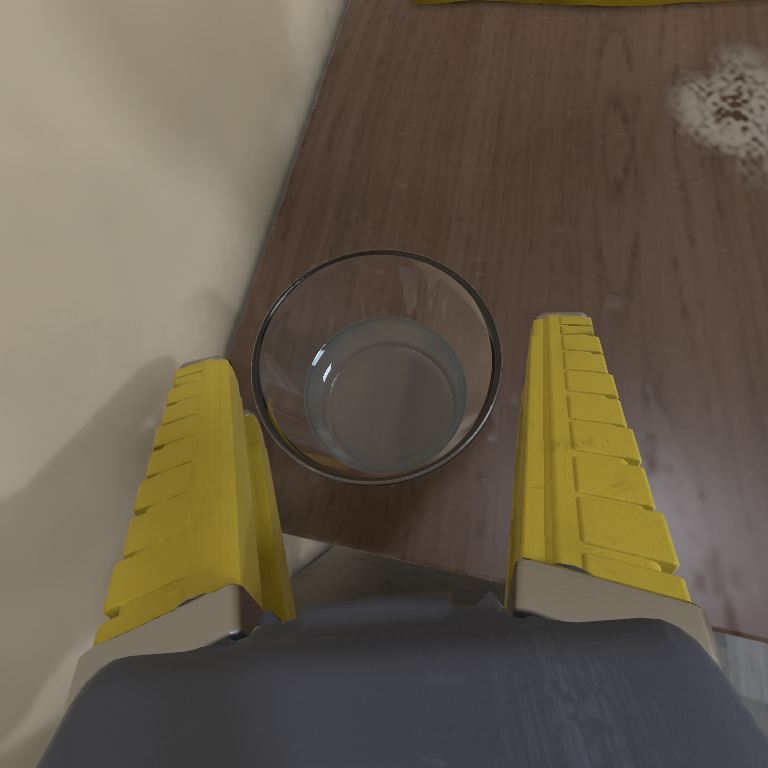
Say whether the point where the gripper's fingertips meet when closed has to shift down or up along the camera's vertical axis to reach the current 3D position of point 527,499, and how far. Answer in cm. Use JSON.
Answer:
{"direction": "down", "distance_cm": 2.7}

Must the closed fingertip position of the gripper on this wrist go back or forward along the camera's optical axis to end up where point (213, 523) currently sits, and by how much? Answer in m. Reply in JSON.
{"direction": "back", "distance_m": 0.076}

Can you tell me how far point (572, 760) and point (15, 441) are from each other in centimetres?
16.6

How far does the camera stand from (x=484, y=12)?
0.290m

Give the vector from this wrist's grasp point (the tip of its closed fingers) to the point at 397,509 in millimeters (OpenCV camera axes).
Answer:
(8, 70, 29)

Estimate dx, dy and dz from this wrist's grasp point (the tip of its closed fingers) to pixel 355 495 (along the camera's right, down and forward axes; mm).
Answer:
(-15, 64, 33)

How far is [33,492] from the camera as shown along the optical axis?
4.69 inches

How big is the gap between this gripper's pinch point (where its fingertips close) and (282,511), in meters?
0.098

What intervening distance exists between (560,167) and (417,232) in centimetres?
11.3

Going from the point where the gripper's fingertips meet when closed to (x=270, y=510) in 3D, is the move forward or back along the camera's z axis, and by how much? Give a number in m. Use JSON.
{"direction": "back", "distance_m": 0.038}

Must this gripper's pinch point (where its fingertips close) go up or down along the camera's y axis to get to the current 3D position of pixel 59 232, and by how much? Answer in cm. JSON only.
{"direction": "up", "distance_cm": 5.0}

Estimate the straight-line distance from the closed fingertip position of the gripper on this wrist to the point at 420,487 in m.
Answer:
0.070

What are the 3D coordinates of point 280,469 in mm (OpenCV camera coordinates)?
(-59, 49, 187)

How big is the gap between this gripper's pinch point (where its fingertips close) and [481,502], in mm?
88

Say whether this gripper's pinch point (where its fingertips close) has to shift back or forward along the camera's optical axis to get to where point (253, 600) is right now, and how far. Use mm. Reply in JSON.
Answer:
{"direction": "back", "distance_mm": 85}

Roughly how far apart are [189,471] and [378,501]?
11.3 cm

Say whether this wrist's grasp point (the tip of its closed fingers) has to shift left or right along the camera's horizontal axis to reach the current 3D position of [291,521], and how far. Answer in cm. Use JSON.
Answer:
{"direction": "left", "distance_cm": 5.0}

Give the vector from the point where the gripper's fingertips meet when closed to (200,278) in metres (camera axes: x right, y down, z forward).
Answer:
(-0.103, -0.056, 0.037)

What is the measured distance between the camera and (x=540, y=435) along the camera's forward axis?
79 mm

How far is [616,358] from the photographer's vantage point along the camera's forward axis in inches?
7.45
